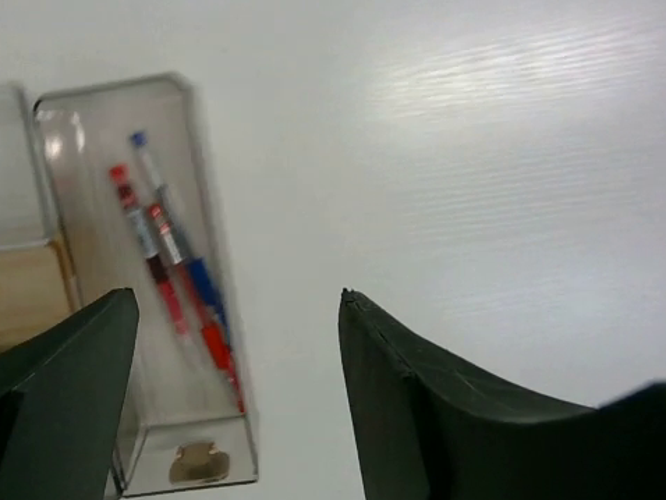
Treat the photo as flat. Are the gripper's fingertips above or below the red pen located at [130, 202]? In the photo, the gripper's fingertips are below the red pen located at [130, 202].
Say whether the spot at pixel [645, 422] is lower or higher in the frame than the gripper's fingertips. The spot at pixel [645, 422] is lower in the frame.
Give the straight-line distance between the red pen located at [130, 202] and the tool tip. Close to 7.8 inches.
